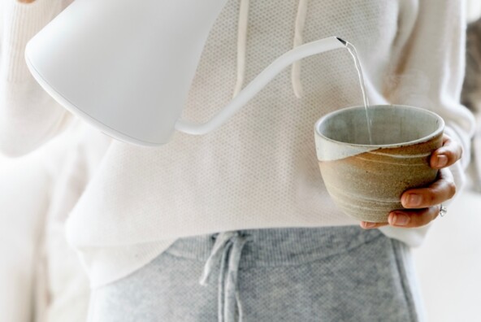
The breadth of the ceramic cup at x=378, y=160 is about 0.10 meters.
The span of the glazed rim of cup at x=392, y=145 along its longest direction is 0.10 meters.
